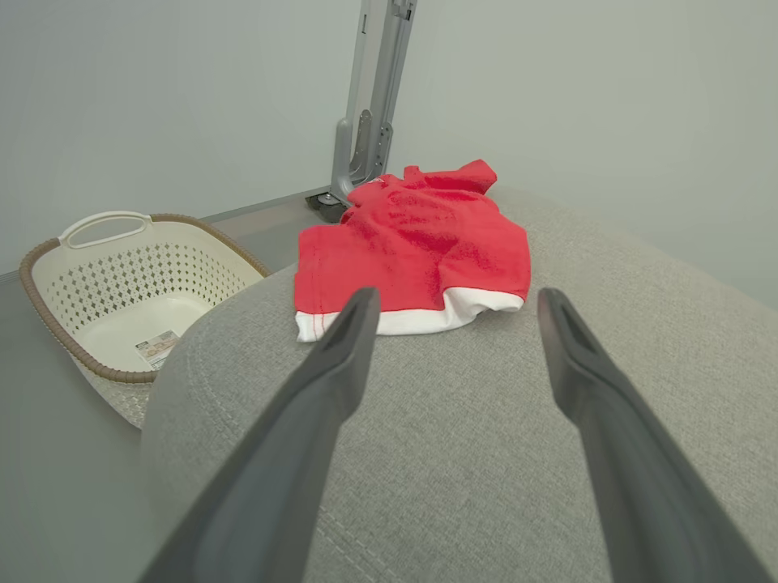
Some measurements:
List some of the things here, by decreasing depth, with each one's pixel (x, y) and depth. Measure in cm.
- white plastic laundry basket: [118, 304], 62.9 cm
- red cloth: [415, 238], 34.1 cm

